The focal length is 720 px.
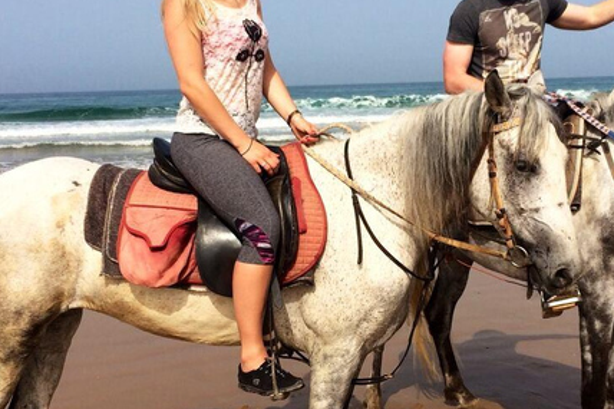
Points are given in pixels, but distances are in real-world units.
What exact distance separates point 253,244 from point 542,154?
1.06 metres

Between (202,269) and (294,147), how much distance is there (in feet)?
2.04

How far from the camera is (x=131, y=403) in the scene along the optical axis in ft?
14.9

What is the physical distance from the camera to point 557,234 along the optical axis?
236 centimetres

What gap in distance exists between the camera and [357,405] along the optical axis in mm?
4568

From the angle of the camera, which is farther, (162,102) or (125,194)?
(162,102)

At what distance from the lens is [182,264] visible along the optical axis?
278cm

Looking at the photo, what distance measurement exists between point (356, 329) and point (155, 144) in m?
1.11

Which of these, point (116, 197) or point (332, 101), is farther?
point (332, 101)

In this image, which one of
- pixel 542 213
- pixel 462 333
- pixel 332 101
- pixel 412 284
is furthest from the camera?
pixel 332 101

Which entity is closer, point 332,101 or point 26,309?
point 26,309

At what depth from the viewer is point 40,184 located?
2.95m

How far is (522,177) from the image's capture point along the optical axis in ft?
7.88

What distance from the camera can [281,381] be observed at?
271 centimetres

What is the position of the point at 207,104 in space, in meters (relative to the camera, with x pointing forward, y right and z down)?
(2.64, -0.36, -0.37)

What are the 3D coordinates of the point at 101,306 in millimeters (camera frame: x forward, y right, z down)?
(2938, -822, 407)

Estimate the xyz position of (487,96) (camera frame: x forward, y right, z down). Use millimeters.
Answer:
(2404, 613, -366)

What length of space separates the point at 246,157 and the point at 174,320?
75cm

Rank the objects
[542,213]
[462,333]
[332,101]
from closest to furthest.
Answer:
[542,213] → [462,333] → [332,101]

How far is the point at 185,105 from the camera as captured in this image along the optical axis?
2870mm

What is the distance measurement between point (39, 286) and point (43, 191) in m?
0.37

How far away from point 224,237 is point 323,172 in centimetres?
48

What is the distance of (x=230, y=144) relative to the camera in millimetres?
2743
